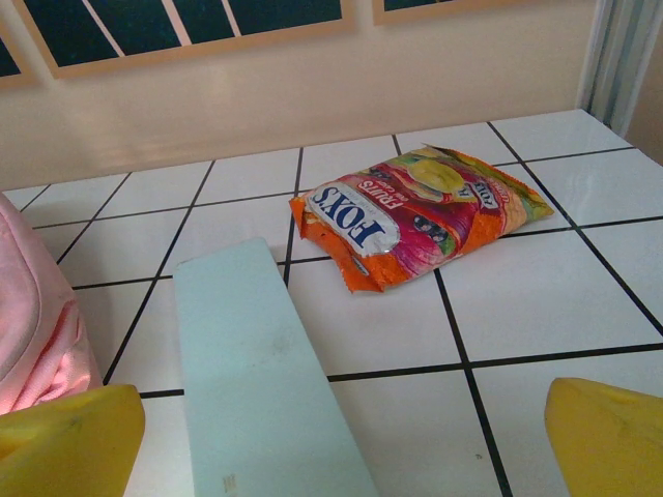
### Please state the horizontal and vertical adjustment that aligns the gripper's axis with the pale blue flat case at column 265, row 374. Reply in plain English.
The alignment correction needed for the pale blue flat case at column 265, row 374 in the tool frame is 3.3 centimeters to the left and 6.4 centimeters down.

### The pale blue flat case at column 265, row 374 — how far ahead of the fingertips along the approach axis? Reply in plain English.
It's 7.8 centimeters.

